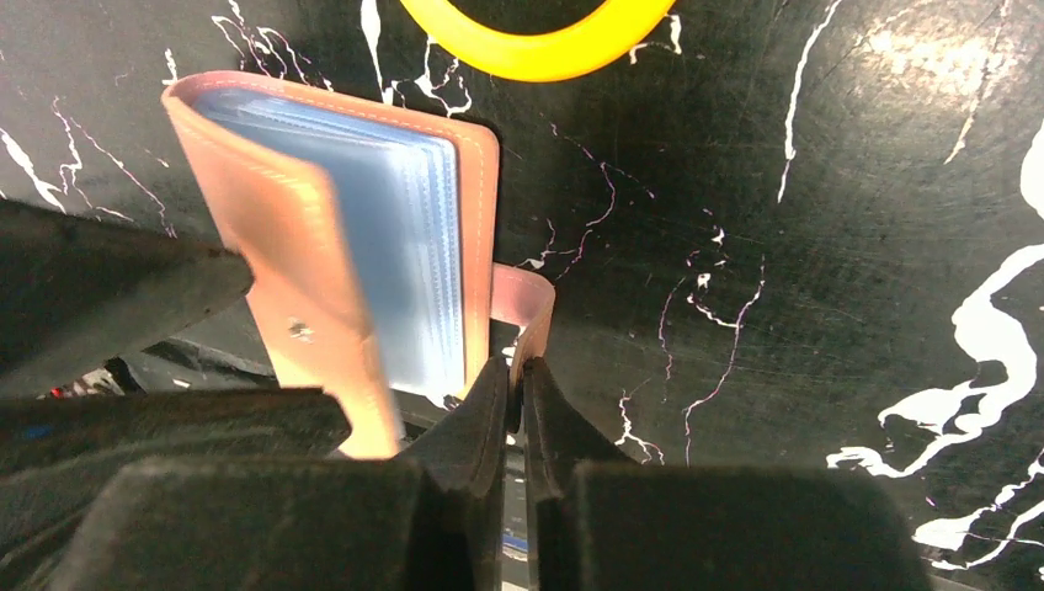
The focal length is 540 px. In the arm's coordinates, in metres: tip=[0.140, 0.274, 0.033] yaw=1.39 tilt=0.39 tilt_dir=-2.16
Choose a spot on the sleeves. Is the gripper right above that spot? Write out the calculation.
Sleeves: pixel (408, 272)
Going straight down, the gripper lands at: (536, 328)
Offset right in the image ~ -0.038 m
Offset up in the image ~ 0.015 m
Image right, in the arm's axes = (cos(yaw), sin(yaw)) = (cos(1.39), sin(1.39)) = (0.180, 0.984)
Image up, in the arm's axes = (-sin(yaw), cos(yaw)) = (-0.984, 0.180)
Move = offset right * image right + offset up * image up = -0.038 * (0.180, 0.984) + 0.015 * (-0.984, 0.180) = (-0.022, -0.035) m
Target = tip + move = (0.140, 0.274) + (-0.022, -0.035) = (0.118, 0.239) m
Length of the move = sqrt((-0.022)**2 + (-0.035)**2) = 0.041 m
Lined up (within 0.02 m)? 0.041 >= 0.02, so no
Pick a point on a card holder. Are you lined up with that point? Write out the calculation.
Card holder: pixel (296, 235)
Going straight down, the gripper lands at: (536, 328)
Offset right in the image ~ -0.047 m
Offset up in the image ~ 0.044 m
Image right, in the arm's axes = (cos(yaw), sin(yaw)) = (cos(1.39), sin(1.39)) = (0.180, 0.984)
Image up, in the arm's axes = (-sin(yaw), cos(yaw)) = (-0.984, 0.180)
Move = offset right * image right + offset up * image up = -0.047 * (0.180, 0.984) + 0.044 * (-0.984, 0.180) = (-0.052, -0.038) m
Target = tip + move = (0.140, 0.274) + (-0.052, -0.038) = (0.088, 0.236) m
Length of the move = sqrt((-0.052)**2 + (-0.038)**2) = 0.064 m
Lined up (within 0.02 m)? 0.064 >= 0.02, so no
